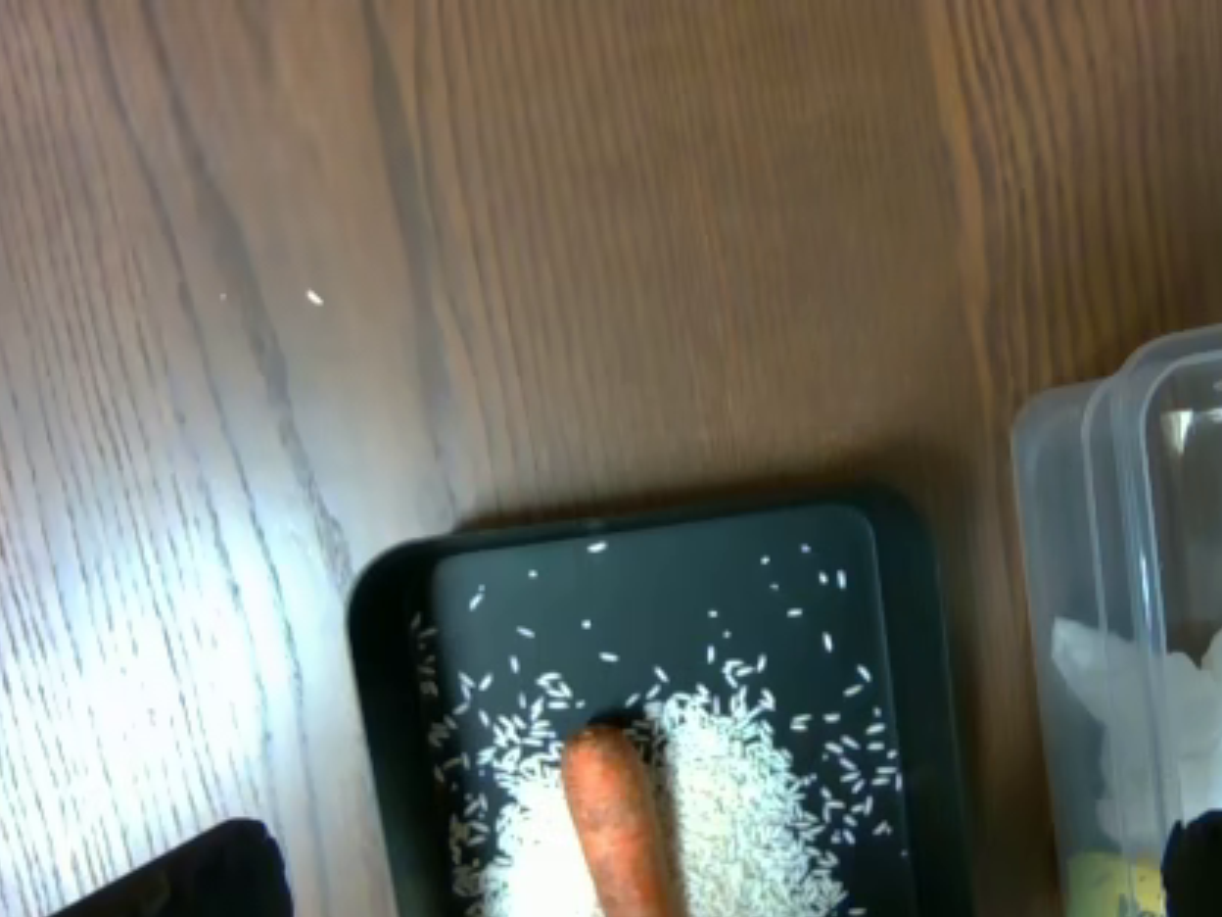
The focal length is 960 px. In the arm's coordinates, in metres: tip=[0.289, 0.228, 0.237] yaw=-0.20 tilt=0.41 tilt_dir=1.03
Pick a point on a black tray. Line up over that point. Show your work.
Black tray: at (377, 677)
Going straight down, the gripper lands at: (618, 574)
Offset right in the image: about -0.080 m
Offset up in the image: about -0.033 m
Image right, in the arm's axes = (cos(yaw), sin(yaw)) = (cos(-0.20), sin(-0.20)) = (0.980, -0.199)
Image up, in the arm's axes = (-sin(yaw), cos(yaw)) = (0.199, 0.980)
Move = offset right * image right + offset up * image up = -0.080 * (0.980, -0.199) + (-0.033) * (0.199, 0.980) = (-0.085, -0.016) m
New position = tip + move = (0.289, 0.228) + (-0.085, -0.016) = (0.204, 0.212) m
Length of the move = sqrt((-0.085)^2 + (-0.016)^2) = 0.086 m
Lined up before moving (within 0.02 m)? 0.086 >= 0.02, so no
